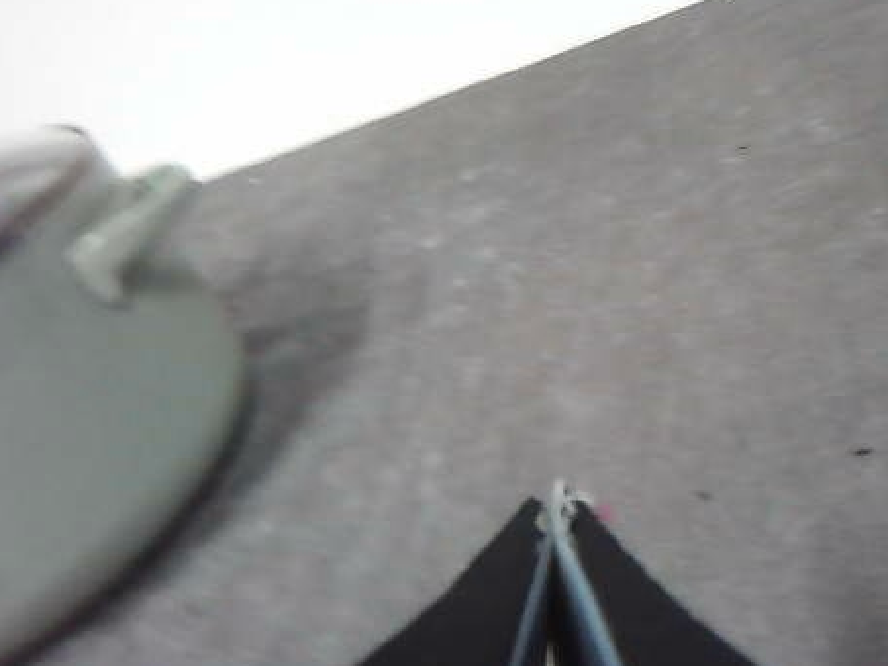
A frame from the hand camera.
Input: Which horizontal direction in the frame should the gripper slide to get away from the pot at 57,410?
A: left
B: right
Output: B
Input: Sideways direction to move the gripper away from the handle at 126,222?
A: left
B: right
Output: B
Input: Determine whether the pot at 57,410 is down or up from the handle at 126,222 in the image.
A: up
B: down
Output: B
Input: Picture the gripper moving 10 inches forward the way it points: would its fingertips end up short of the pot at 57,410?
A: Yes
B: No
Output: B
